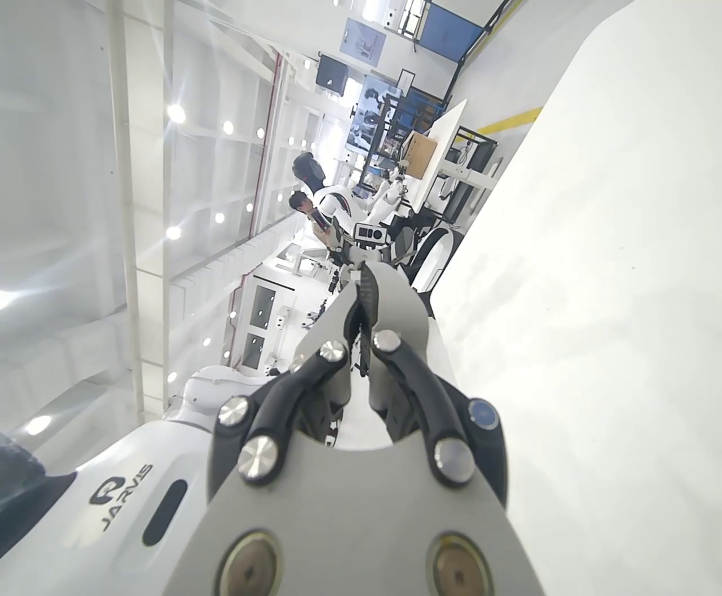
By my estimate, pixel (551, 325) is 12.0 inches from the camera.
The distance from the camera to pixel (519, 443) comes out to 11.4 inches.
distance from pixel (519, 443) to pixel (258, 182) is roughly 244.8 inches
A straight line from pixel (641, 437) to pixel (295, 328) would be 233.6 inches long.
Comparing how far pixel (603, 271) and pixel (295, 328) are from the camera, the farther is pixel (295, 328).
The straight-line distance between pixel (142, 376) and pixel (551, 325) is 224.8 inches.
Looking through the camera, pixel (142, 376) is about 164.0 inches away.
Ranking pixel (641, 437) and pixel (258, 182) by depth, the farther comes out as pixel (258, 182).
